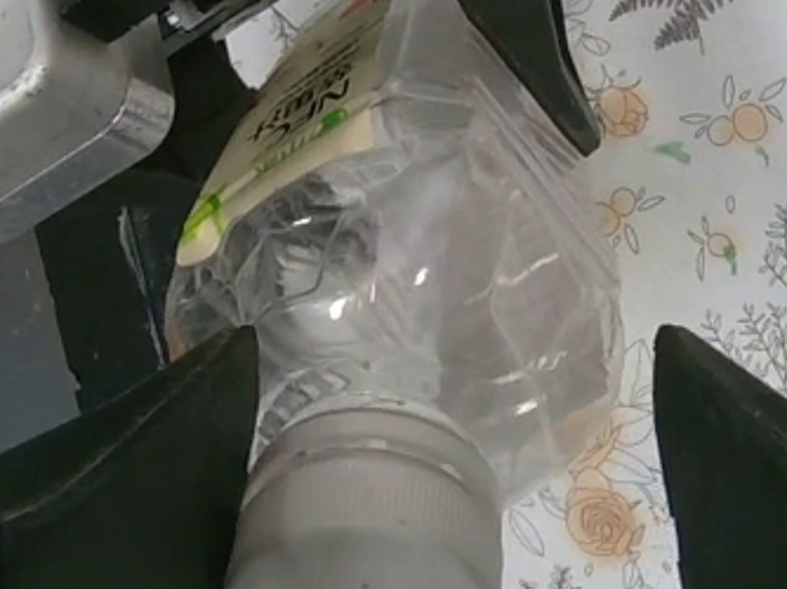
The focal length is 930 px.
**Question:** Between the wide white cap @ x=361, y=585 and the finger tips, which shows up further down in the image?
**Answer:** In the image, the wide white cap @ x=361, y=585 appears further down.

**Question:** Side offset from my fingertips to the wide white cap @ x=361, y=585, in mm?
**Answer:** Something like 12 mm left.

